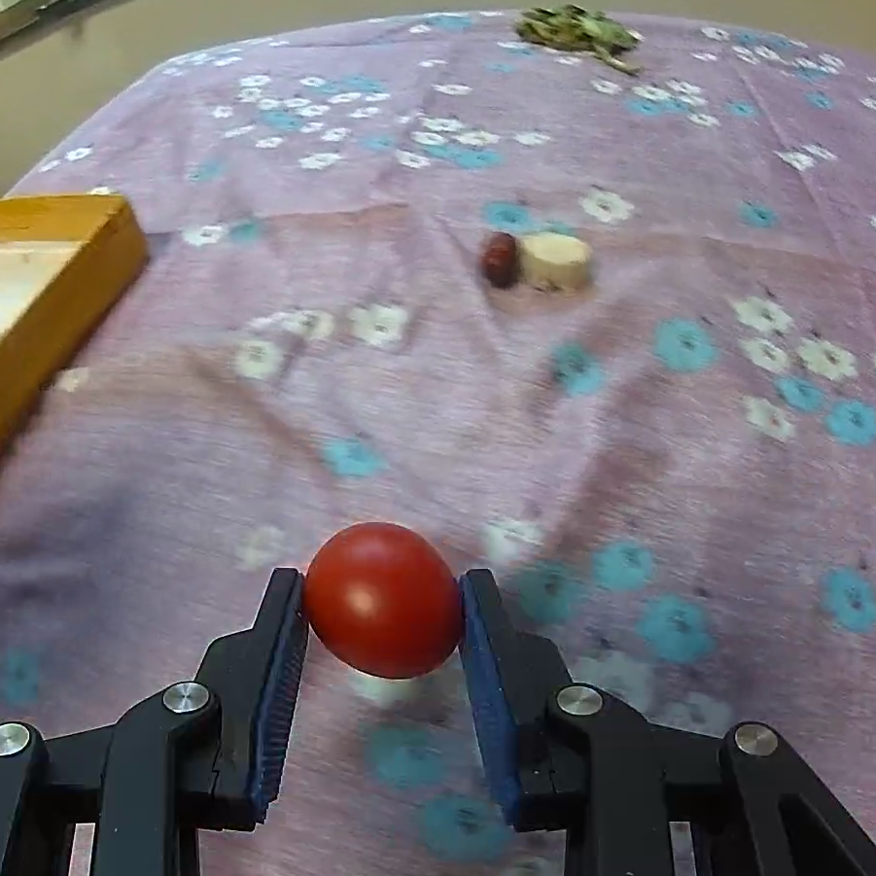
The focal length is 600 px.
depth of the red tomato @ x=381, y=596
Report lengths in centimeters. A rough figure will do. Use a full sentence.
From the viewpoint of this photo, the red tomato @ x=381, y=596 is 10 cm away.

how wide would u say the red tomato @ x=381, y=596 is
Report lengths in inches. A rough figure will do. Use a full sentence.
The physical width of the red tomato @ x=381, y=596 comes out to 1 in.

